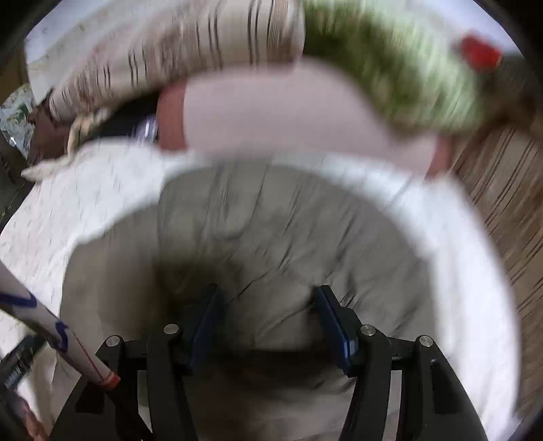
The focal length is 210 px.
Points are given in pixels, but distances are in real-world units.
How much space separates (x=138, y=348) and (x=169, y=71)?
1.657 feet

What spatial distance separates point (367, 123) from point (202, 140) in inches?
14.09

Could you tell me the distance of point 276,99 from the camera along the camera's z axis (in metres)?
0.35

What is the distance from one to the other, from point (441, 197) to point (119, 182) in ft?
2.32

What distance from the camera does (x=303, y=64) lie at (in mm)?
337

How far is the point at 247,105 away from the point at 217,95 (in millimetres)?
69

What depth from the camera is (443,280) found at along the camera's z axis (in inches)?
9.21

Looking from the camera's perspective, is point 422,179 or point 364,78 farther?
point 422,179

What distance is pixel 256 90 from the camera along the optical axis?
346 millimetres

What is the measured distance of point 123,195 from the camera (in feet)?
1.02

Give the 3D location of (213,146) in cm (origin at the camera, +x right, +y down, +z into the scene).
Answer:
(-12.0, -19.2, 41.6)

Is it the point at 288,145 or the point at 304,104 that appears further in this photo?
the point at 288,145

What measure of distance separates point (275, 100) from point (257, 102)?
0.04 meters

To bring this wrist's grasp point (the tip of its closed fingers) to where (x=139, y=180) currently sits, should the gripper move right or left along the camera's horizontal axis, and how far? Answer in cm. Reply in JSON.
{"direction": "left", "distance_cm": 24.7}

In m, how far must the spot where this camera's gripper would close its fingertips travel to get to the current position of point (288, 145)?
0.36

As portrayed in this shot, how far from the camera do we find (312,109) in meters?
0.36

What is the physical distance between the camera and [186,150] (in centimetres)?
40.3

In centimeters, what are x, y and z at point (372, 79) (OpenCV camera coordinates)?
(21.7, -32.3, 30.4)

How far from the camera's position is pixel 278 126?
1.260ft

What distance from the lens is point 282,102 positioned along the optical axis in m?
0.36

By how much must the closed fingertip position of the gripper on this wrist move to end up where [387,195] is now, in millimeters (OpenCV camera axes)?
(222, -109, 213)

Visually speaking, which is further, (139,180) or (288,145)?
(288,145)

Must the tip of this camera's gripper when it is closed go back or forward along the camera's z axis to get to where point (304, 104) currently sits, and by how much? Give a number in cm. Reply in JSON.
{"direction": "forward", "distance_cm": 22.7}

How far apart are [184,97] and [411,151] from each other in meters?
0.53

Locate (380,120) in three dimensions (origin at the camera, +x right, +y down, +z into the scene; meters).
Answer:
(0.243, -0.246, 0.355)
